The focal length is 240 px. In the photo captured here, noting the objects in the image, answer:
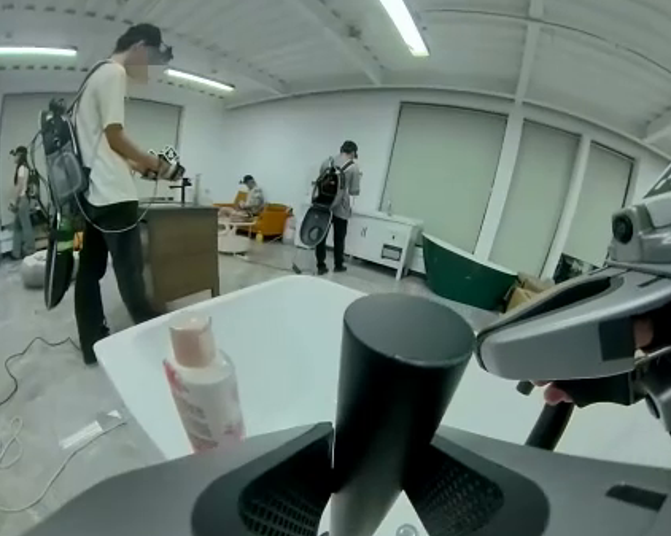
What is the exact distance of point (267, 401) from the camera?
2.501 ft

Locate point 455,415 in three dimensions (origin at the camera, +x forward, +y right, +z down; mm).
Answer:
(718, 441, 545)

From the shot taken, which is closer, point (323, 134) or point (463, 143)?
point (463, 143)

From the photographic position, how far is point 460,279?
2648mm

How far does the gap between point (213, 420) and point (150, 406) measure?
366mm

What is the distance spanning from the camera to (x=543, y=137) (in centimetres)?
241.0

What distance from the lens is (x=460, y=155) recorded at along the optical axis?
3.039 metres

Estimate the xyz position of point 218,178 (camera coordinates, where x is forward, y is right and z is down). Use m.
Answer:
(5.395, -2.723, -2.110)

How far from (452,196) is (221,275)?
3145 mm

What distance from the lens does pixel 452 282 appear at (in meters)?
2.709

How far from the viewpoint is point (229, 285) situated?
90.71 inches

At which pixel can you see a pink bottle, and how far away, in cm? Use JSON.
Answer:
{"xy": [204, 380], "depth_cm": 15.3}

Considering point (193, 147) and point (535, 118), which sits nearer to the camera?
point (535, 118)

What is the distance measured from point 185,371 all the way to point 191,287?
1.579 metres

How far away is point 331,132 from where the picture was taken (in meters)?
3.884

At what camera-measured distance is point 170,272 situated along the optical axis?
1346mm

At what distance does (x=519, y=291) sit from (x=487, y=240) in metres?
1.205

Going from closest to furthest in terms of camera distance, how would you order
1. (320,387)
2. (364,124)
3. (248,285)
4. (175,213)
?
(320,387)
(175,213)
(248,285)
(364,124)
